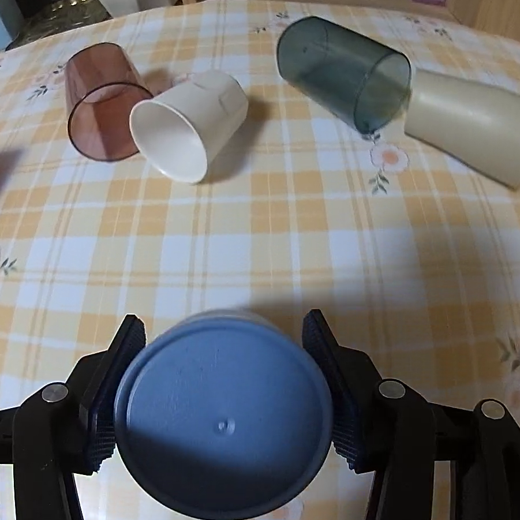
Input: Is the white cup at pixel (164, 131) most distant from the right or left edge of the photo?
Output: Right.
Input: A puck slides from the white cup at pixel (164, 131) horizontally toward the left border of the image. Will it go over the image's central vertical line?
Output: No.
